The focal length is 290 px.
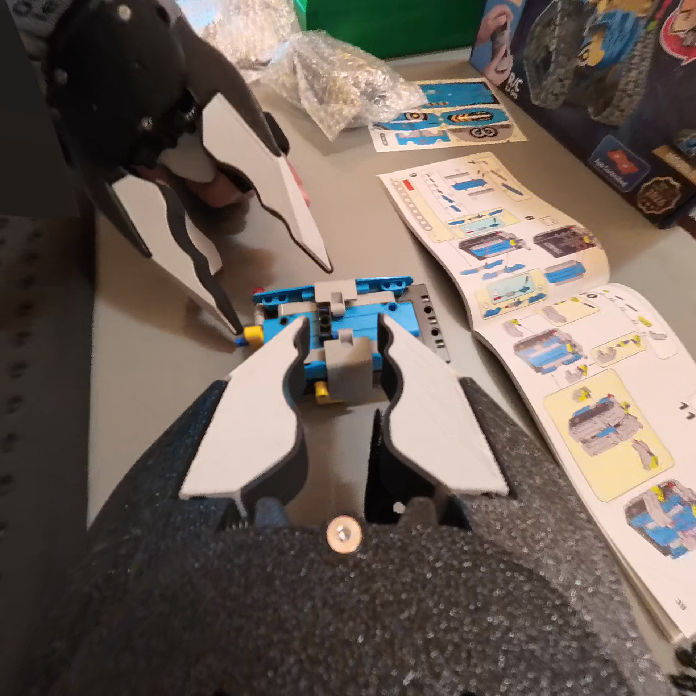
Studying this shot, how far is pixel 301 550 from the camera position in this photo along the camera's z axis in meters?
0.05

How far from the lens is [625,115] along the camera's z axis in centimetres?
25.8

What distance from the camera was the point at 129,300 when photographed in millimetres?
218

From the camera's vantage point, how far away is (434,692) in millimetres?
36

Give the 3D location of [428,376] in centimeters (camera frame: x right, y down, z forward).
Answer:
(2.6, 0.9, 9.4)

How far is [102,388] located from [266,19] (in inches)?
16.76

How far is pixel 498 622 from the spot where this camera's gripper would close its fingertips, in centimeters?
12.5

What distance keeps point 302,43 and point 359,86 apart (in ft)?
0.26

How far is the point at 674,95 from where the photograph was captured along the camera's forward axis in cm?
22.6

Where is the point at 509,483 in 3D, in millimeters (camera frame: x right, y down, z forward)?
(35, 29, 64)

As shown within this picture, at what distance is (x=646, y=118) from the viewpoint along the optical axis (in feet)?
0.81

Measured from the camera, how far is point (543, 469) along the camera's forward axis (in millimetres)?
66

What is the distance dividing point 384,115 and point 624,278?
26.7cm

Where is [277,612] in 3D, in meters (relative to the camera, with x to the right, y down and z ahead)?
(-0.010, 0.039, 0.043)

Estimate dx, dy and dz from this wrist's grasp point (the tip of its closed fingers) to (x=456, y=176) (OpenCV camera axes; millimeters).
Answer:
(107, -153, 134)

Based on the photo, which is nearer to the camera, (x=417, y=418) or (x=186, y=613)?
(x=186, y=613)

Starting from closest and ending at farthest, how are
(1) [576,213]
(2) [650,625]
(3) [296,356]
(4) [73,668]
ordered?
(4) [73,668] < (3) [296,356] < (2) [650,625] < (1) [576,213]

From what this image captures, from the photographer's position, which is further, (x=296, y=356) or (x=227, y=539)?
(x=296, y=356)

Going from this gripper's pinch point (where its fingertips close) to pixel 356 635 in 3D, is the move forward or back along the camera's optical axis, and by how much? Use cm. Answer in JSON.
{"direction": "back", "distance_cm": 11.2}

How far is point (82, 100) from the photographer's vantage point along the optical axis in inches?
5.75

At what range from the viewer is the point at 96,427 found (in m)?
0.18

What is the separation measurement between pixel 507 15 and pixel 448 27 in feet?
0.29

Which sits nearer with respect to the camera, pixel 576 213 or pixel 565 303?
pixel 565 303

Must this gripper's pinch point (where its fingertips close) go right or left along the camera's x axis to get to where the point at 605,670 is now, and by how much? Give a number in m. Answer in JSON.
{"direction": "right", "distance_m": 0.034}

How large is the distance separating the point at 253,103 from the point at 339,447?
0.631 feet

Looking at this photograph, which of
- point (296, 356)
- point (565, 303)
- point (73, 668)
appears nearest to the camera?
point (73, 668)

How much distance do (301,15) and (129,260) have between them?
34.3 centimetres
